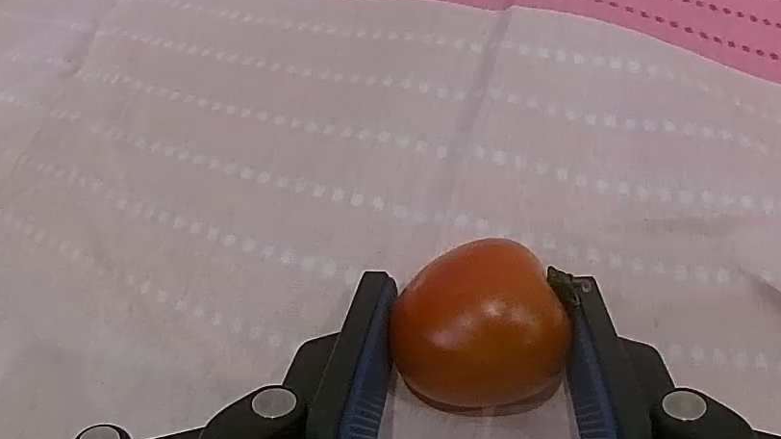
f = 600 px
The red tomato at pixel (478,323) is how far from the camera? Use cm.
10 cm.

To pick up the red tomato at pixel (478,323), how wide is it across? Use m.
0.03 m.

